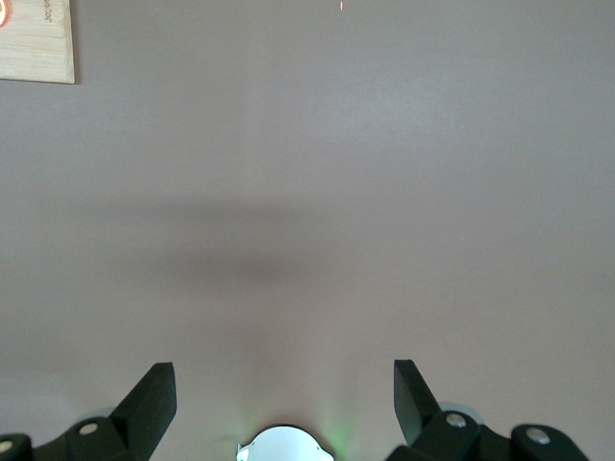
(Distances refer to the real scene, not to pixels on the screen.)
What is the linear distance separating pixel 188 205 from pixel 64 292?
29.0cm

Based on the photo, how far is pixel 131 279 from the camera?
661 millimetres

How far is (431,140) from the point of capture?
592 millimetres

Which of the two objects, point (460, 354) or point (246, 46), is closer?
point (246, 46)

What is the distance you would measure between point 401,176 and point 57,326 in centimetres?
67.9

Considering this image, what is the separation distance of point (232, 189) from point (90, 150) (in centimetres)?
24.4

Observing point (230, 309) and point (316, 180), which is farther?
point (230, 309)

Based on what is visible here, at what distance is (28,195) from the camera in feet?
2.078

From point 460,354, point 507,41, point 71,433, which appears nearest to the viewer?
point 71,433

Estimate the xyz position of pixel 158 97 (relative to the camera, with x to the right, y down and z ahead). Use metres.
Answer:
(-0.243, -0.216, 0.593)

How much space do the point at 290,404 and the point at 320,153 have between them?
470 millimetres

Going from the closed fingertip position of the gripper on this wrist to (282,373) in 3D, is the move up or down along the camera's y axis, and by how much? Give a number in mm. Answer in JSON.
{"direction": "down", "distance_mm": 203}

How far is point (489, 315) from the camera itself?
2.137 ft

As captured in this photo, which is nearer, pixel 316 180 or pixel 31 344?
pixel 316 180

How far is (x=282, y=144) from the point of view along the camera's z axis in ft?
1.974

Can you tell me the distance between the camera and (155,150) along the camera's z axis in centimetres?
61.1

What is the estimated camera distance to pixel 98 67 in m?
0.586

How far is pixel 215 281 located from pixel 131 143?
0.271 meters

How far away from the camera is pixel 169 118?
0.599 m

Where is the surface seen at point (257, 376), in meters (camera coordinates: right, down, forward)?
(-0.099, 0.269, 0.693)

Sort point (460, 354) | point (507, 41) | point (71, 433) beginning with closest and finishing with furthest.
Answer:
point (71, 433), point (507, 41), point (460, 354)

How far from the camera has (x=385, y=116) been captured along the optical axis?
58.7 cm

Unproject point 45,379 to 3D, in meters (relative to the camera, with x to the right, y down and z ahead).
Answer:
(-0.510, 0.286, 0.711)

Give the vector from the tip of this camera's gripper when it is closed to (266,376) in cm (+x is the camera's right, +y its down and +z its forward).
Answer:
(-7.0, 21.1, 52.9)

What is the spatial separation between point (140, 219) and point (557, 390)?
31.90 inches

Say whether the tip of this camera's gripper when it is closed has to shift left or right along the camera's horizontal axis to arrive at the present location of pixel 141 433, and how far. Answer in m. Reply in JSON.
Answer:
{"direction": "left", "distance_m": 0.044}

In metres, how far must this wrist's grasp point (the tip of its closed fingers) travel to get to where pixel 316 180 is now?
0.471
